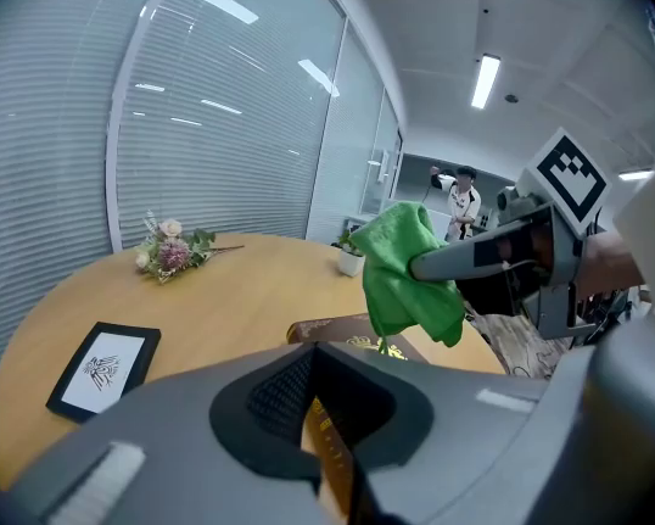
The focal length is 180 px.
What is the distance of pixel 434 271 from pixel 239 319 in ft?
0.953

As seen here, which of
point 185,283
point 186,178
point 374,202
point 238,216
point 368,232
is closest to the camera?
point 368,232

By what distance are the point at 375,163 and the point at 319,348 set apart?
261.8 centimetres

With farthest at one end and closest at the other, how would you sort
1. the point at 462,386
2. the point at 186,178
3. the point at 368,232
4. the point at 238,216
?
the point at 238,216 > the point at 186,178 > the point at 368,232 > the point at 462,386

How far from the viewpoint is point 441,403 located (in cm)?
4.6

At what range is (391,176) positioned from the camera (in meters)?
3.319

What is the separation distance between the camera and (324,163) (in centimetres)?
123.8

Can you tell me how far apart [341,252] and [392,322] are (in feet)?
1.214

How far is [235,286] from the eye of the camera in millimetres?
368

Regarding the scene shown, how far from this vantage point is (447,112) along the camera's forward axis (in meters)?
2.766

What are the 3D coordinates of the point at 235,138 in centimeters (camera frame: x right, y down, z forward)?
(-37.3, -51.1, 61.2)

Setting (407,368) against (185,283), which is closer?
(407,368)

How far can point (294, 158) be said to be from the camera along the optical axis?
957mm

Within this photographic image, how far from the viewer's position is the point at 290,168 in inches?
37.86

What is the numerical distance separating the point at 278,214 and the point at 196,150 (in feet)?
1.844

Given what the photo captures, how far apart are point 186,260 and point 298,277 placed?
0.902ft

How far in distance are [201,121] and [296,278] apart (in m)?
0.651

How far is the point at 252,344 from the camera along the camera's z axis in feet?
0.809

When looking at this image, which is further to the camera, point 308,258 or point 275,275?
point 308,258

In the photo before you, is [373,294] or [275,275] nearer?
[373,294]

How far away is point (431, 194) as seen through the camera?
13.168ft

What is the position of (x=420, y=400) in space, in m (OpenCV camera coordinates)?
(0.031, 0.045, 0.050)

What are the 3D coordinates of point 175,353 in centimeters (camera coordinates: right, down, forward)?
(-20.1, 12.6, 18.8)
